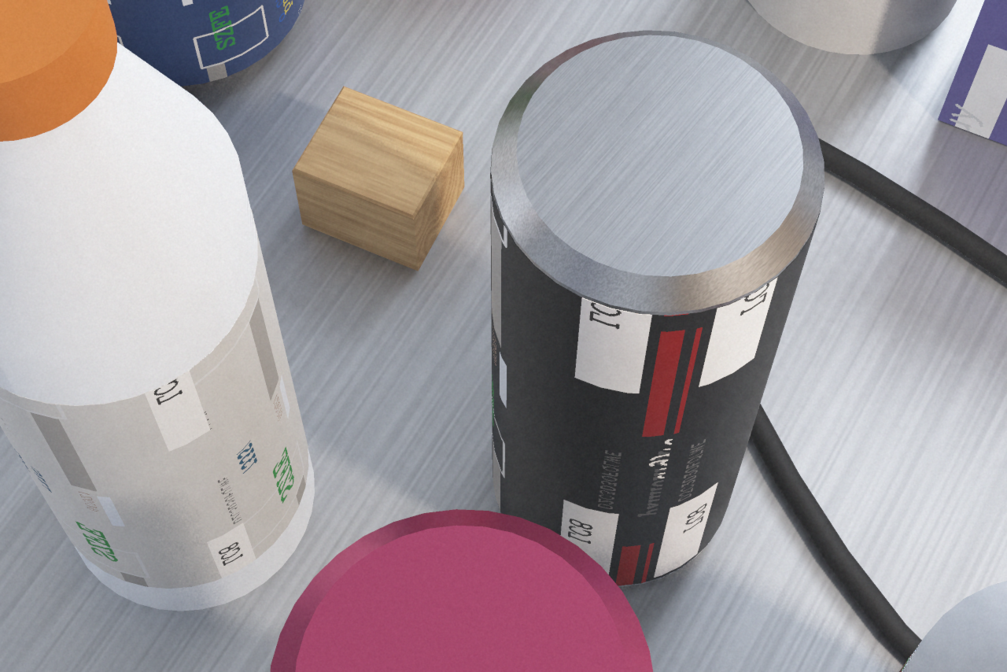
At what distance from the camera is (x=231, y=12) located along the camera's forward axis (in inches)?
16.45

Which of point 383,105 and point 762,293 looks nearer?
point 762,293

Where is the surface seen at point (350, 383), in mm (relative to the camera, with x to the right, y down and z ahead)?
(-35, 11, 405)

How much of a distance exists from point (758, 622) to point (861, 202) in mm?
111

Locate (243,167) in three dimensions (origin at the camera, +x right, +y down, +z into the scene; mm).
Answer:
(-64, -42, 432)

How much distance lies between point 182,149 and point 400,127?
0.469ft

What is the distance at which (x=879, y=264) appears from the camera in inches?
16.53

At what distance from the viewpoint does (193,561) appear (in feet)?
1.164

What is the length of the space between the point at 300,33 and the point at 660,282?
8.36 inches

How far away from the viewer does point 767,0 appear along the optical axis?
44.7 centimetres

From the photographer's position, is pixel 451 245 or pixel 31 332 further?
pixel 451 245

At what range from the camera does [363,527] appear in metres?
0.389

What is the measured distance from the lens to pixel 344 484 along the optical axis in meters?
0.394

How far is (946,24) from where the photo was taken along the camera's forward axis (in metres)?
0.453

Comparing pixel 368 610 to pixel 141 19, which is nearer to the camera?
pixel 368 610

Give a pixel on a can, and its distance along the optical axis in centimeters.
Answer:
[641, 287], 26.5 centimeters

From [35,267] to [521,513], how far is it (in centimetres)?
13.7

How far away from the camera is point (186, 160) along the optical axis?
268 millimetres
